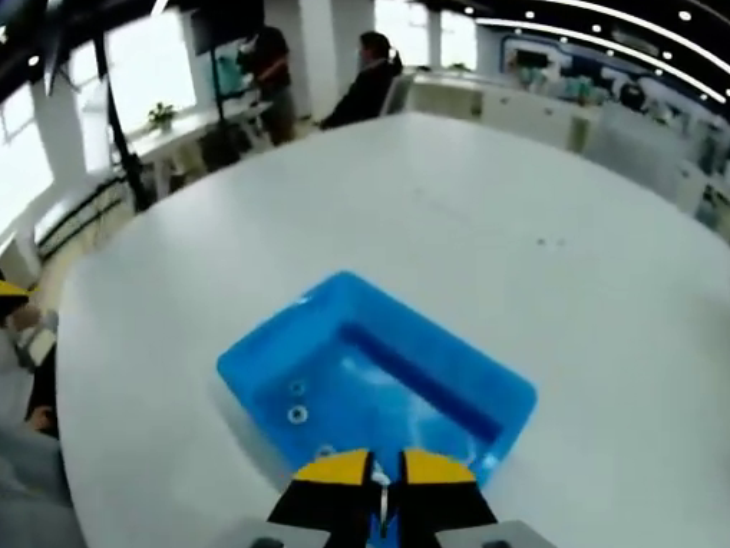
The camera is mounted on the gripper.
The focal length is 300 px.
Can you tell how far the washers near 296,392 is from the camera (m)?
0.215 m.

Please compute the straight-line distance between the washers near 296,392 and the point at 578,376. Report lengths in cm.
23.4 cm.

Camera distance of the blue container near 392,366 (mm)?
224 mm.

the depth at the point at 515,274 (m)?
0.301 m.

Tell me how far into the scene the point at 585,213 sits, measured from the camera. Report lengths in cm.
40.9 cm.

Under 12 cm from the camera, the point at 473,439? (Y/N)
N.

